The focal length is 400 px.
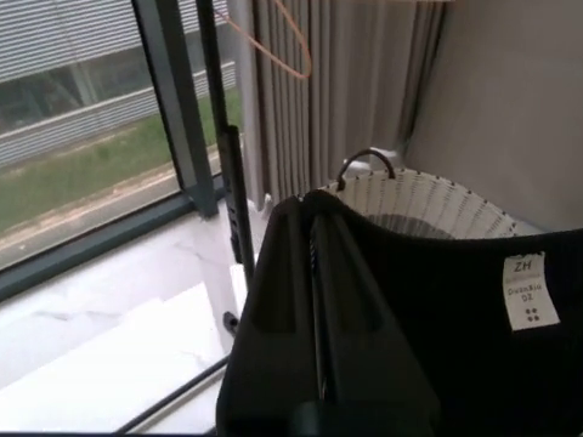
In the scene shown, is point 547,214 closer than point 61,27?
No

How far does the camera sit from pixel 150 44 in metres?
1.240

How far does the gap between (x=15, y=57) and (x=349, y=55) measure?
106.9 centimetres

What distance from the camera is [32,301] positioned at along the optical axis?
133.8 cm

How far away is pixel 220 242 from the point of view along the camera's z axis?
60.68 inches

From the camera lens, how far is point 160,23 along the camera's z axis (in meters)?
1.145

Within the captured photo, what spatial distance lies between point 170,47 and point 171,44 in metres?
0.011

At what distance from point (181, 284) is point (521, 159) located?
1.367 m

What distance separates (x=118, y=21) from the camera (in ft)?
3.838

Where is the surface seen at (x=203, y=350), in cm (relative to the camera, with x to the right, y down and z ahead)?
(-26.9, 39.8, 118.5)

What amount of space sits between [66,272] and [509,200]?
1.764 m

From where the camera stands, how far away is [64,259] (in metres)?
1.396

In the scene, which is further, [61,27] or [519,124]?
[519,124]

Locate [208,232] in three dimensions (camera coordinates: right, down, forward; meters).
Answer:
(-0.338, 0.057, 1.578)

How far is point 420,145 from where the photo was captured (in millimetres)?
1863

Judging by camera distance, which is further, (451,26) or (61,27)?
(451,26)

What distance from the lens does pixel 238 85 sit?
1451 millimetres

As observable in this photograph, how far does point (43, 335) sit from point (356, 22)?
153.5 cm

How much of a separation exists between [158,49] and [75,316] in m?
0.915

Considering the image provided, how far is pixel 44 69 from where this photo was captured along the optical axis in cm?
110.2

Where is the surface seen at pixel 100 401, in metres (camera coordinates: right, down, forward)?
(-0.535, 0.510, 1.072)
